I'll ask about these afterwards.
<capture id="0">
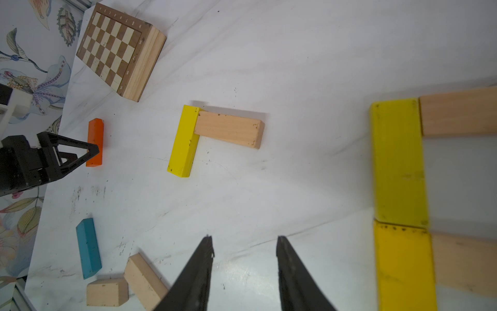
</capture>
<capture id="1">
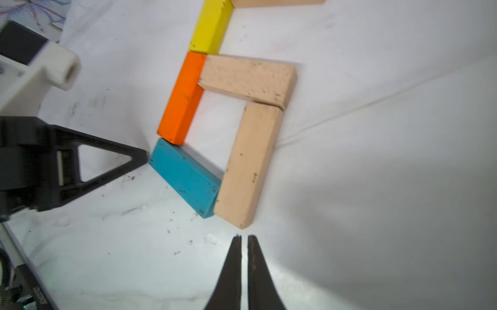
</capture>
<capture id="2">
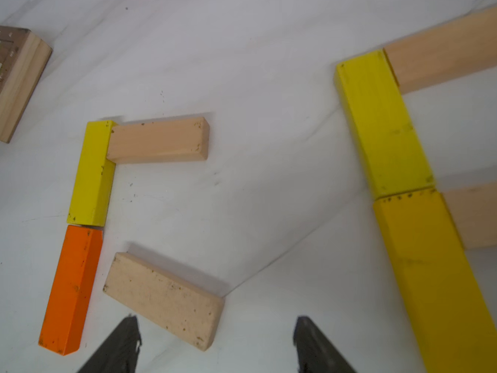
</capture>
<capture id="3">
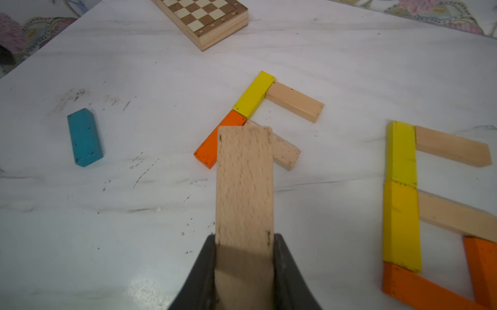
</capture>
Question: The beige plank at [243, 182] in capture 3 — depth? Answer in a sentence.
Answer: The distance between the lens and the beige plank at [243, 182] in capture 3 is 8.4 cm.

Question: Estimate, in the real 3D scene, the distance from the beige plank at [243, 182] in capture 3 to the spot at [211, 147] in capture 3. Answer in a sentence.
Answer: Measured point to point, the beige plank at [243, 182] in capture 3 and the spot at [211, 147] in capture 3 are 17.2 cm apart.

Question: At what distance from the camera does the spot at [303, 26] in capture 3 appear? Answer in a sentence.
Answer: The distance between the lens and the spot at [303, 26] in capture 3 is 38.1 cm.

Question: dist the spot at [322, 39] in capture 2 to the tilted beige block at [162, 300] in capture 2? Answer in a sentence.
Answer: The actual distance between the spot at [322, 39] in capture 2 and the tilted beige block at [162, 300] in capture 2 is close to 22.2 cm.

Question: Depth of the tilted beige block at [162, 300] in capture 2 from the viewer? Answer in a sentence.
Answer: The scene depth at the tilted beige block at [162, 300] in capture 2 is 16.4 cm.

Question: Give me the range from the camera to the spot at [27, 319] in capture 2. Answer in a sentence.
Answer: The spot at [27, 319] in capture 2 has a depth from the camera of 19.4 cm.

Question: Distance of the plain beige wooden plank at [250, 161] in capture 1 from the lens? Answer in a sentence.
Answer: Seen from the camera, the plain beige wooden plank at [250, 161] in capture 1 lies at a depth of 13.7 cm.

